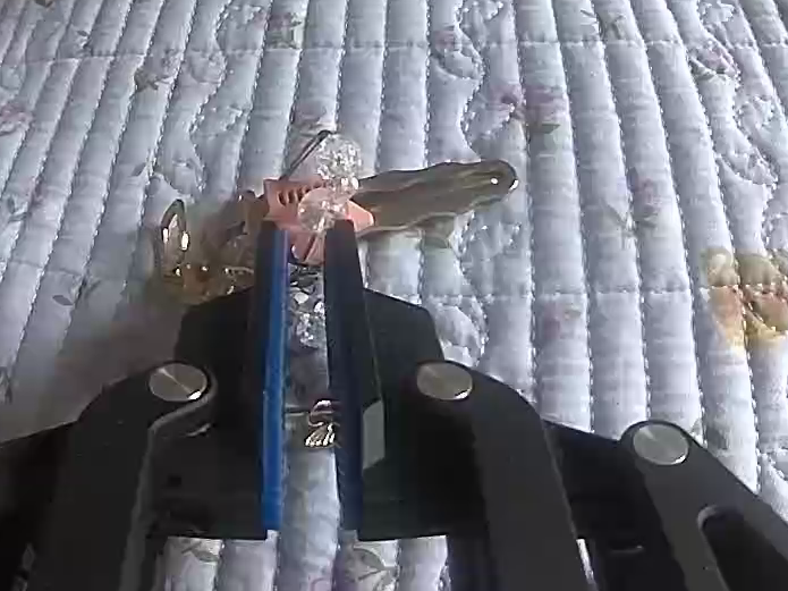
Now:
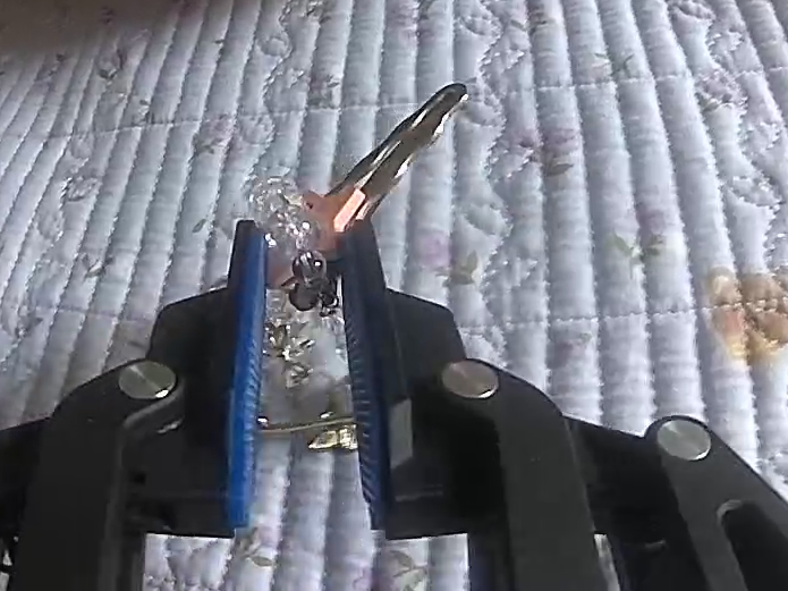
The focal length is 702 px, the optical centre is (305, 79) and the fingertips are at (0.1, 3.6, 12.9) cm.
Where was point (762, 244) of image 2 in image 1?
[760, 224]
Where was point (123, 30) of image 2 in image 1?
out of view
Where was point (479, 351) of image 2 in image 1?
[456, 326]
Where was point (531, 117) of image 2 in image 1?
[512, 72]
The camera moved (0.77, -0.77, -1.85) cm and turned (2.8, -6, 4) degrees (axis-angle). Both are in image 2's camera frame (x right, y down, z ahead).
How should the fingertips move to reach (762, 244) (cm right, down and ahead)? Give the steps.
Same point in image 1: (760, 224)
Lens distortion: significant, but it mostly cancels in the depth
Corrected for the turn = (760, 224) rotated by (-2.8, 6, -4) degrees = (890, 235)
Disparity in x = 890 - 762 = 128 px
Pixels from centre = 890 - 305 = 585 px
Depth = (focal length · move right - pixels from centre · move ahead) / disparity = (702 · 0.77 - 585 · (-1.85)) / 128 = (540.54 - (-1082.25)) / 128 = 1622.79 / 128 = 12.7 cm
Right of the camera ≈ 10.0 cm
Down from the camera ≈ 3.6 cm
From the fingertips = (right, down, depth) - fingertips = (10.0, 3.6, 12.7) - (0.1, 3.6, 12.9) = (9.9, 0.0, -0.2) cm
Between the fingers? no
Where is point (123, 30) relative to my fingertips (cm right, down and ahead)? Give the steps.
Same point in image 1: out of view, so can't triangulate
Depth ≈ 26.0 cm
Right of the camera ≈ -6.9 cm
Down from the camera ≈ -1.9 cm
From the fingertips = (right, down, depth) - fingertips = (-6.9, -1.9, 26.0) - (0.1, 3.6, 12.9) = (-7.0, -5.5, 13.1) cm
Between the fingers? no
